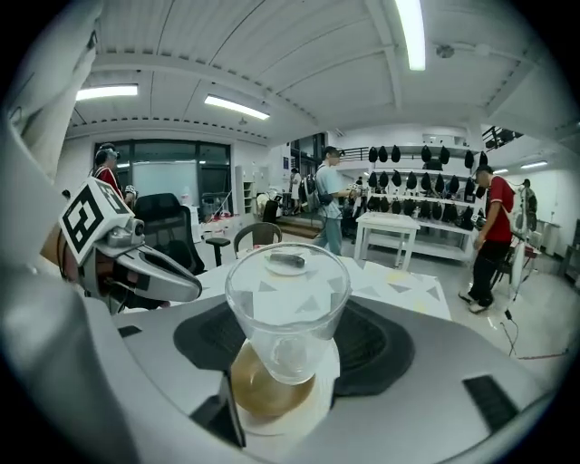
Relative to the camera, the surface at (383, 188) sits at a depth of 195 centimeters.
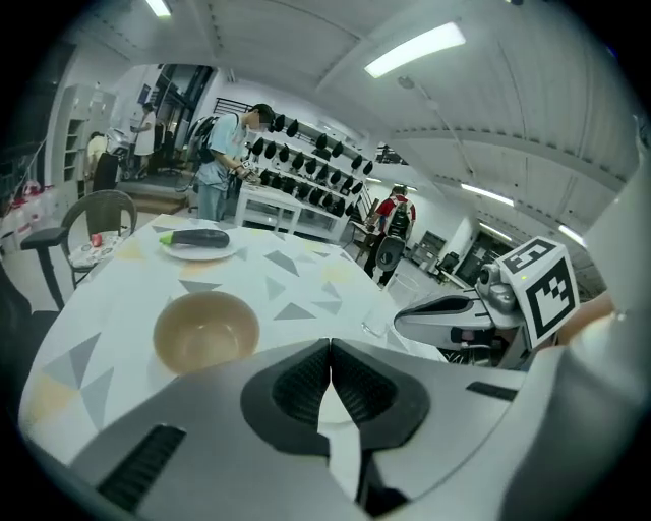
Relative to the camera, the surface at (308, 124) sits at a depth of 178 centimeters.
